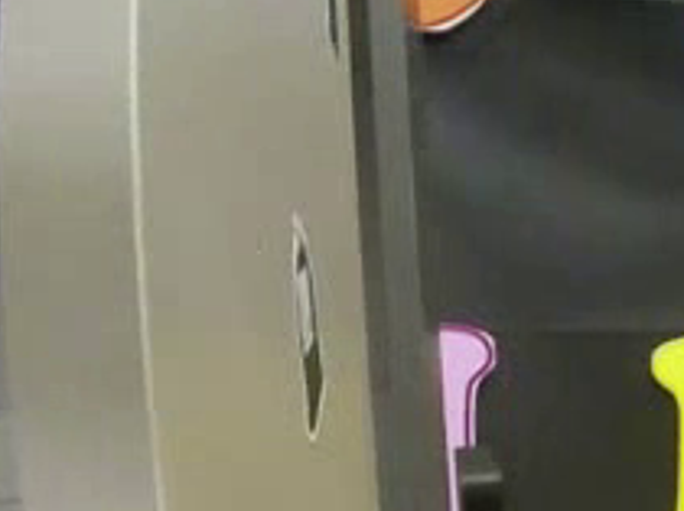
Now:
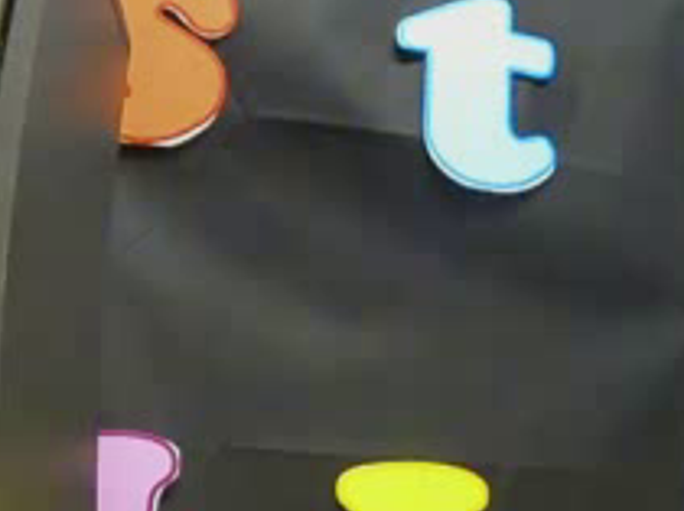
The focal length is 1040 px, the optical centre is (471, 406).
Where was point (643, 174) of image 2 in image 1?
out of view
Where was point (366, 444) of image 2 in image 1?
[676, 318]
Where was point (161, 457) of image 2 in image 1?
[476, 347]
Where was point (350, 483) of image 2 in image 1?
[664, 359]
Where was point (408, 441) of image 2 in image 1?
out of view
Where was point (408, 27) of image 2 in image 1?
out of view
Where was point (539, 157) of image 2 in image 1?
out of view
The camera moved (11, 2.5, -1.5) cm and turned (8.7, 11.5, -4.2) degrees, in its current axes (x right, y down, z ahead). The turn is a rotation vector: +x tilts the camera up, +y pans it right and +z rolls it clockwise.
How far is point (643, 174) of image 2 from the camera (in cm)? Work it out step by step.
In image 1: out of view, so can't triangulate
Estimated depth ≈ 121.8 cm
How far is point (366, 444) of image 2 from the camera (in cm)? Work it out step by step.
In image 1: (676, 318)
Lens distortion: too large to triangulate
Estimated depth ≈ 110.2 cm
